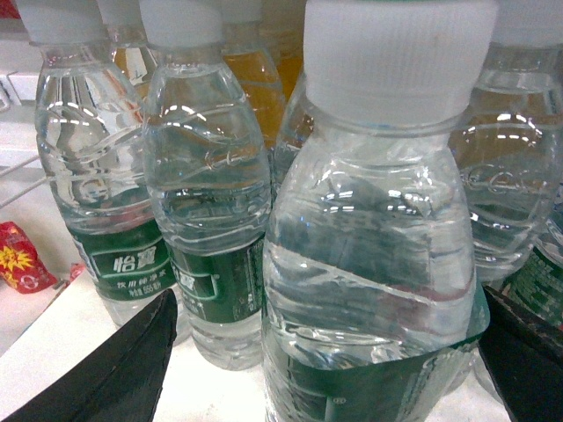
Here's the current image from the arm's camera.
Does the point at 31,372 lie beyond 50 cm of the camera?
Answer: No
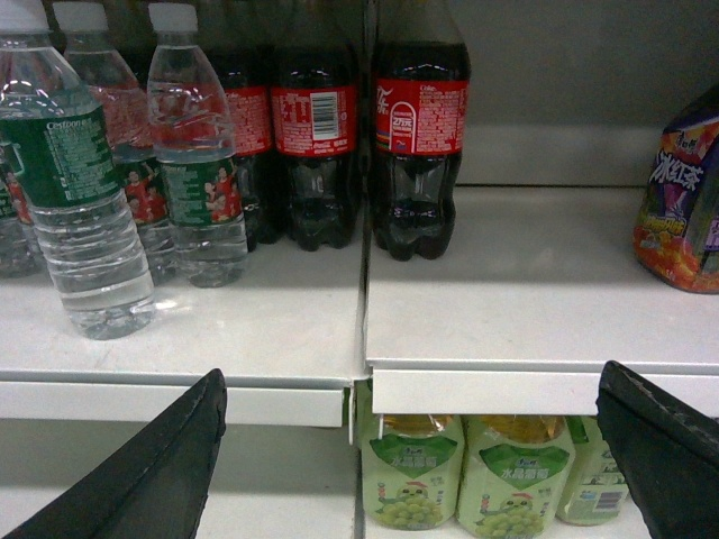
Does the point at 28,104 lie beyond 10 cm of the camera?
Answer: Yes
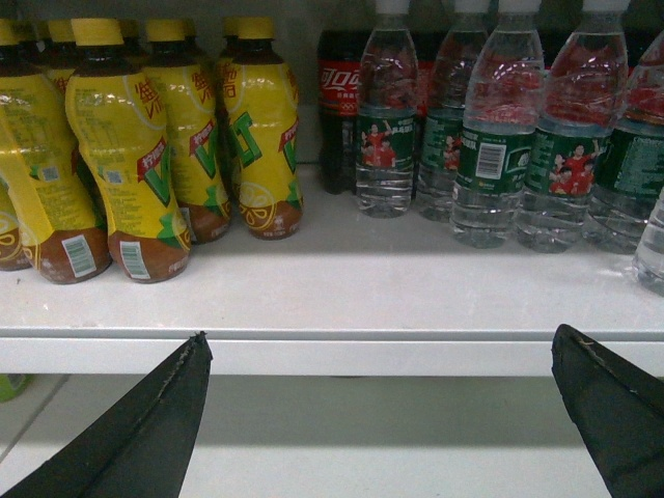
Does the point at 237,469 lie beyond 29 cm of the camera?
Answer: Yes
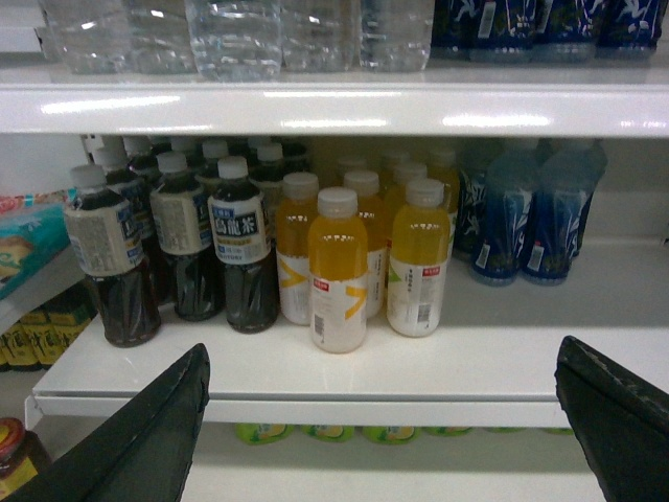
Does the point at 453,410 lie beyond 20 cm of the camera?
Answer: Yes
